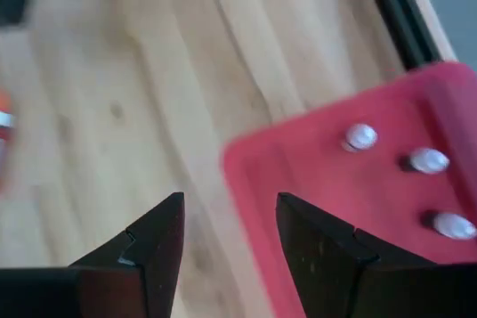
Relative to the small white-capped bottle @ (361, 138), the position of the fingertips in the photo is lower.
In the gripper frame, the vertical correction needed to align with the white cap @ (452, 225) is 0.067 m down.
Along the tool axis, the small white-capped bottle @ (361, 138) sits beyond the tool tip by 0.122 m.
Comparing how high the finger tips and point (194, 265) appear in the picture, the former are higher.
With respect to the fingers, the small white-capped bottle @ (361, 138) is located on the right.
